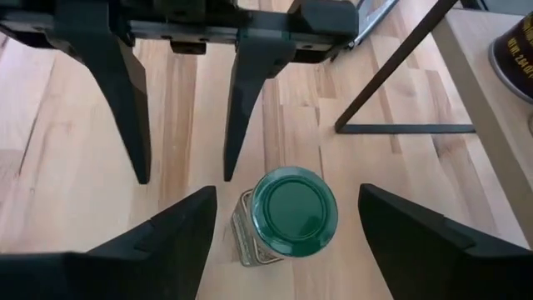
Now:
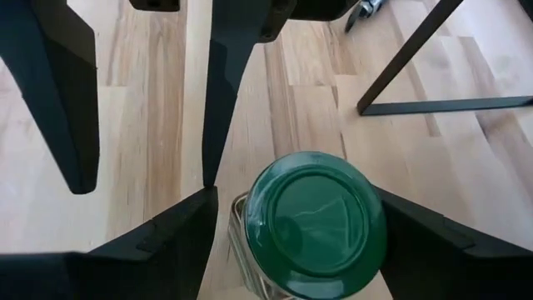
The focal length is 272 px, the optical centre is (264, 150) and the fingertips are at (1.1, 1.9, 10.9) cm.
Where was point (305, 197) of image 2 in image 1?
[287, 197]
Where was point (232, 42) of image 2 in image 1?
[247, 87]
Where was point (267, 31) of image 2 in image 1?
[269, 74]
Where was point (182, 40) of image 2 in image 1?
[194, 63]
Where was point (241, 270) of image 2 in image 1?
[237, 246]
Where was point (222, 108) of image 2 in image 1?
[238, 132]
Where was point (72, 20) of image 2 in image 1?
[135, 63]
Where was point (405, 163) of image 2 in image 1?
[369, 174]
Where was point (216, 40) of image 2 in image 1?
[236, 86]
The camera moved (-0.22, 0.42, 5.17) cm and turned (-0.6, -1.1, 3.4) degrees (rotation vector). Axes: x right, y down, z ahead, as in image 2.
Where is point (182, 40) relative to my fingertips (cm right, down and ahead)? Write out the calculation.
Match in image 1: (194, 63)
Lens distortion: small
With the camera's turn undone = (194, 63) rotated by (0.6, 1.1, -3.4) degrees = (194, 64)
Parallax in y = 64 - 40 = 24 px
Pixels from centre = 64 - 150 = -86 px
Depth = (focal length × move down - pixels from centre × move ahead) / parallax = (272 × 0.42 - (-86) × 5.17) / 24 = (114.24 - (-444.62)) / 24 = 558.86 / 24 = 23.3 cm
Right of the camera = (x - centre x) × depth / focal length = (182 - 264) × 23.3 / 272 = -7.0 cm
Down from the camera = (y - centre y) × depth / focal length = (40 - 150) × 23.3 / 272 = -9.4 cm
Offset = (right, down, depth) - fingertips = (-7.0, -9.4, 23.3) - (1.1, 1.9, 10.9) = (-8.1, -11.3, 12.4) cm
If I closed now, would that point be between the fingertips? no
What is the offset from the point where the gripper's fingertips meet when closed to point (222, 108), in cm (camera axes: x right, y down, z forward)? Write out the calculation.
Match in image 1: (238, 132)
Lens distortion: small
With the camera's turn undone = (238, 132) rotated by (0.6, 1.1, -3.4) degrees = (242, 131)
Parallax in y = 131 - 108 = 23 px
Pixels from centre = 131 - 150 = -19 px
Depth = (focal length × move down - pixels from centre × move ahead) / parallax = (272 × 0.42 - (-19) × 5.17) / 23 = (114.24 - (-98.23)) / 23 = 212.47 / 23 = 9.2 cm
Right of the camera = (x - centre x) × depth / focal length = (222 - 264) × 9.2 / 272 = -1.4 cm
Down from the camera = (y - centre y) × depth / focal length = (108 - 150) × 9.2 / 272 = -1.4 cm
Offset = (right, down, depth) - fingertips = (-1.4, -1.4, 9.2) - (1.1, 1.9, 10.9) = (-2.5, -3.3, -1.7) cm
If I closed now, would that point be between the fingertips? no
